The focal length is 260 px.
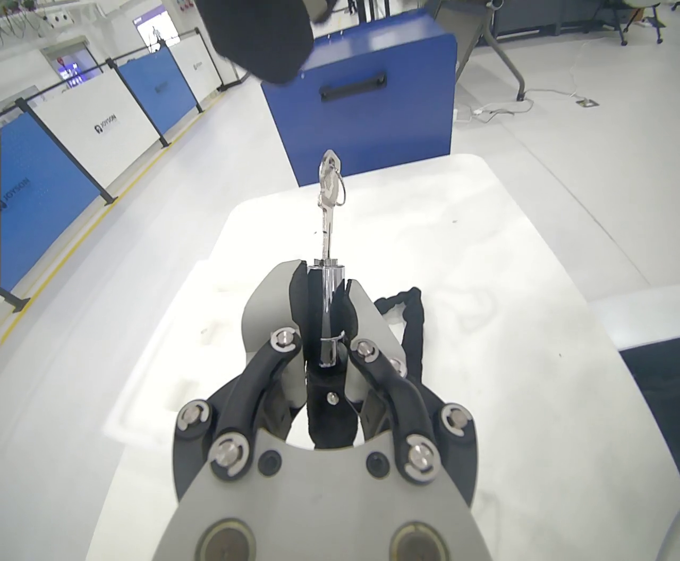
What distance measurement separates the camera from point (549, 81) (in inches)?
77.16

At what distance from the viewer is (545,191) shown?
1226mm

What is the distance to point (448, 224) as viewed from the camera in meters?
0.425

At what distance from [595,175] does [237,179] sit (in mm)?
2420

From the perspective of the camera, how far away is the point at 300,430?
284 millimetres

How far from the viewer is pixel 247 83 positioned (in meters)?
4.906

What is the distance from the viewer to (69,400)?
1.172 meters

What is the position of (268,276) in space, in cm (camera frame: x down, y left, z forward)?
(-0.4, 2.4, 10.9)

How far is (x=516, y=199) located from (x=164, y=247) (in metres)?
2.215

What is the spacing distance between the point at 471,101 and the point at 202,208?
7.830 ft

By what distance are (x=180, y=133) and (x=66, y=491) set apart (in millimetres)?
4583

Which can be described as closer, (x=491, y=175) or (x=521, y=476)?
(x=521, y=476)

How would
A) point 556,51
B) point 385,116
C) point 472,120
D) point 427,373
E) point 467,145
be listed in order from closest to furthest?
point 427,373
point 385,116
point 467,145
point 472,120
point 556,51

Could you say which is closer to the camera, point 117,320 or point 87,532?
point 87,532

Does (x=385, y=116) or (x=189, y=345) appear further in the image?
(x=385, y=116)

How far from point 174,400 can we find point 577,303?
1.683 ft

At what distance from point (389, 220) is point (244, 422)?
0.458 m

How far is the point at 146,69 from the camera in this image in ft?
10.752

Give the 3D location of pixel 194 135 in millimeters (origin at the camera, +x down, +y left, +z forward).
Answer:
(-2174, 1893, 3590)

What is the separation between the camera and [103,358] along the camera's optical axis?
4.232 ft

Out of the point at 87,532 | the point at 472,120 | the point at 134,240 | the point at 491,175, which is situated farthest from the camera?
the point at 134,240

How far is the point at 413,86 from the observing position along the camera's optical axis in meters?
0.503

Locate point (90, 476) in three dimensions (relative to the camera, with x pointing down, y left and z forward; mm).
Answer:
(759, 926, 903)
